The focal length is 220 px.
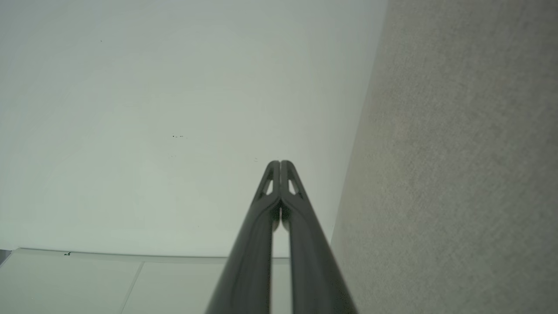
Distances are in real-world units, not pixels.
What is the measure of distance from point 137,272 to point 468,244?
39.96 inches

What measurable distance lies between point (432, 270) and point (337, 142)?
0.458m

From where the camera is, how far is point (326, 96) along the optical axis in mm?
555

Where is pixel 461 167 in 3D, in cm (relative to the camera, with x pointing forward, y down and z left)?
(15.3, 1.0, -13.7)

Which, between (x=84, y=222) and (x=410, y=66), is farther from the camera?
(x=84, y=222)

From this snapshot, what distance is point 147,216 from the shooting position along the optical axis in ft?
2.486

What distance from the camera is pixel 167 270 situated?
81.2 centimetres

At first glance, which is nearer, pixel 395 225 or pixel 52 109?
pixel 395 225

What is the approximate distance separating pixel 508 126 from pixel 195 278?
37.08 inches

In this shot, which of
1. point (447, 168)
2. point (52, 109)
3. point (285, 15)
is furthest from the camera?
point (52, 109)

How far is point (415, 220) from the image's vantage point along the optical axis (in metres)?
0.205

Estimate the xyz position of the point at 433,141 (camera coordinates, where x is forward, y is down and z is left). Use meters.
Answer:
(0.181, -0.012, -0.136)

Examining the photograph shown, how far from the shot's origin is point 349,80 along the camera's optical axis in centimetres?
54.1

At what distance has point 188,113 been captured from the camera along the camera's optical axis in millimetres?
577

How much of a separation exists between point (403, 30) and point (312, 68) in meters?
0.308

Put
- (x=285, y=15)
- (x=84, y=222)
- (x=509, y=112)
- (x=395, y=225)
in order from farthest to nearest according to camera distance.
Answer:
(x=84, y=222), (x=285, y=15), (x=395, y=225), (x=509, y=112)

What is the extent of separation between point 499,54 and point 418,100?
79mm

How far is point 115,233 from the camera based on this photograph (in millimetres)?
800

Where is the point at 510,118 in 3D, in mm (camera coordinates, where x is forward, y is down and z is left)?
(120, -21, -139)

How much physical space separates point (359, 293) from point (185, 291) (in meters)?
0.678

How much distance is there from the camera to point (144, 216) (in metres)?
0.759

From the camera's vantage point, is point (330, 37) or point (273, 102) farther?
point (273, 102)

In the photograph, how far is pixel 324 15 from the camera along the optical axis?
0.482 metres
